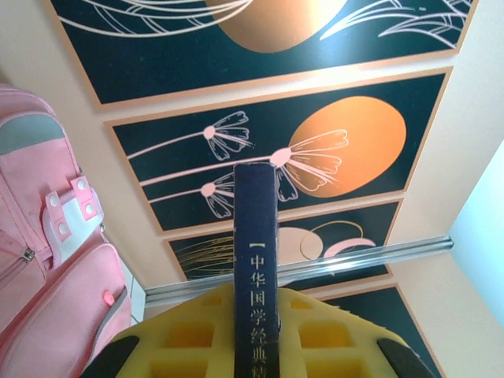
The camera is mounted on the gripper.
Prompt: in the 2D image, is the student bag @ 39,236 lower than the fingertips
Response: No.

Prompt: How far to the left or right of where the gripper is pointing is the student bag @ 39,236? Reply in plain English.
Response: Centering the tool tip on the student bag @ 39,236 calls for a sideways translation of 21.5 centimeters left.

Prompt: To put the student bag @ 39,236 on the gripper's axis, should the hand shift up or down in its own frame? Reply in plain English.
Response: To aim directly at the student bag @ 39,236, the end effector must shift, in its own frame, down.

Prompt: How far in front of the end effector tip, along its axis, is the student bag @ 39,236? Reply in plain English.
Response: To be level with the student bag @ 39,236, the gripper must still advance 18.8 centimeters.

